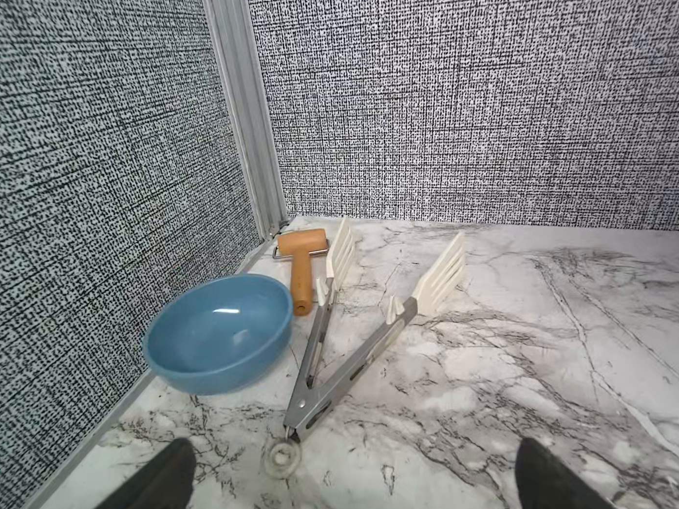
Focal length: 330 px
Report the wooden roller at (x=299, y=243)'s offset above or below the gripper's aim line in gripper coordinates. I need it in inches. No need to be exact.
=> Move the gripper 3 inches down.
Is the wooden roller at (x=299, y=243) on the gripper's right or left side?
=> My answer: left.
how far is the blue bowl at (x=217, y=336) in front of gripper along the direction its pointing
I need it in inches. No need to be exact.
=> Roughly 7 inches.
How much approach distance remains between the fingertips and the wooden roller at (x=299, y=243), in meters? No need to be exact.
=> Roughly 0.31 meters.
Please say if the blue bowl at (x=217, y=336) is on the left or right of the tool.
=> Should be left.
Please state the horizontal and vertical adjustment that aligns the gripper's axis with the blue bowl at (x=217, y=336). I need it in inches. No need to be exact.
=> Go 4 inches left and 4 inches down.
